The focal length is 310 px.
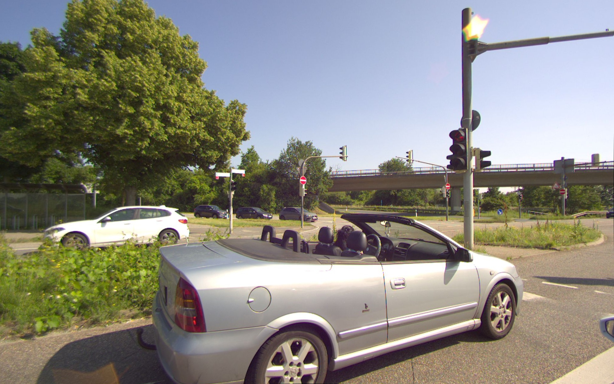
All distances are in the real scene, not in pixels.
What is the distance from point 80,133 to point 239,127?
9224 millimetres

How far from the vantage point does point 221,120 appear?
20718 mm

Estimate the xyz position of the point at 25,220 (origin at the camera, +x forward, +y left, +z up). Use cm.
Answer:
(1889, 1704, -147)

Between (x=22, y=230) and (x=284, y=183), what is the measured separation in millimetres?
37281

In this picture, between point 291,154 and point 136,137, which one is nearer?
point 136,137

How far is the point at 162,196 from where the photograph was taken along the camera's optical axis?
190ft

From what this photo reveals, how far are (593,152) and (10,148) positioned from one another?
1954 inches

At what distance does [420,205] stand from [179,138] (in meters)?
66.1

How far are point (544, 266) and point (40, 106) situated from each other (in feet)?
71.5

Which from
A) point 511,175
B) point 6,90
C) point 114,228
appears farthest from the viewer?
point 511,175

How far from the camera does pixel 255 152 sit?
55460mm

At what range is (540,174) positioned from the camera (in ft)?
174

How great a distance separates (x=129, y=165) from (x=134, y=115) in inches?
196

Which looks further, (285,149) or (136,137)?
(285,149)

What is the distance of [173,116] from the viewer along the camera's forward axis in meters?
18.0

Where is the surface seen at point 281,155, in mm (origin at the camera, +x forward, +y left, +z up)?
(48789, 4331, 5739)

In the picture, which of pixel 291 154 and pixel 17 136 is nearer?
pixel 17 136

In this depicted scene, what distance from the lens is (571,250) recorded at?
29.9ft

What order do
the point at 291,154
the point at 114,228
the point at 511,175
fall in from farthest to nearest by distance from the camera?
the point at 511,175 → the point at 291,154 → the point at 114,228

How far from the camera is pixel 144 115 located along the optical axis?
16.7 metres

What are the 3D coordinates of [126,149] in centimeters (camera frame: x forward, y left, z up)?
(1733, 1009, 236)

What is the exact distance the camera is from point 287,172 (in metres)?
48.0

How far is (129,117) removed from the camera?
1667 centimetres
